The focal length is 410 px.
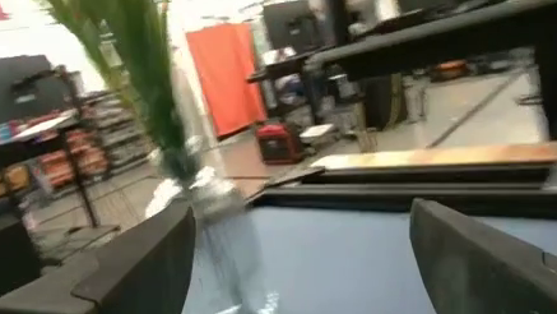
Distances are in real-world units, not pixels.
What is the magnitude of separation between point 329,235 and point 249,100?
4.899 metres

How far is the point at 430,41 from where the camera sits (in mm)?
662

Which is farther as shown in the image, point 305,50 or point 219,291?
point 305,50

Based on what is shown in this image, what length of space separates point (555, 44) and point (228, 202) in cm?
55.0

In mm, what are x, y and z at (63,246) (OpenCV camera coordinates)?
(-1610, 670, 3043)

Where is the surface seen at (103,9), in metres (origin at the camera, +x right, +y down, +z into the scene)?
(-0.080, -0.067, 0.183)

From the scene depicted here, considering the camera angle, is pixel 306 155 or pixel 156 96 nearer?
pixel 156 96

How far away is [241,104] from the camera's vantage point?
519.3cm

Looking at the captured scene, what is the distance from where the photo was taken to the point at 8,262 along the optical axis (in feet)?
6.933

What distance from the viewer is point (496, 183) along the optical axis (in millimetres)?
368

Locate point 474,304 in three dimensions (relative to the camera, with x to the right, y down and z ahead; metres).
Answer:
(0.038, 0.028, 0.081)

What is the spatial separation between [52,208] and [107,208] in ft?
2.195

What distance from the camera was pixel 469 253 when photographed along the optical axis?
0.082m

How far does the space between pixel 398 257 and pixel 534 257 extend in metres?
0.245

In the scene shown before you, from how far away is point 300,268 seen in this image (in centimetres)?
33.0

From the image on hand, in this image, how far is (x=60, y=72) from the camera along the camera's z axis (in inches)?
112.20

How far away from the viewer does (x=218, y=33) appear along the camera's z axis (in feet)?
16.405

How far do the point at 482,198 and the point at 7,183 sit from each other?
10.516ft

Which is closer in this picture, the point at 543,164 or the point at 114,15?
the point at 114,15

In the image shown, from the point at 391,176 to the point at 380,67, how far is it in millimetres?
350

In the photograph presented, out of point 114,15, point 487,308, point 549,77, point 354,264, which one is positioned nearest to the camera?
point 487,308

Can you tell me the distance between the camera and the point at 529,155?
0.417 metres

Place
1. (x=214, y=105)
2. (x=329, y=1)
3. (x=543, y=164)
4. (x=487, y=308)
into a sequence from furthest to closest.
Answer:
(x=214, y=105)
(x=329, y=1)
(x=543, y=164)
(x=487, y=308)
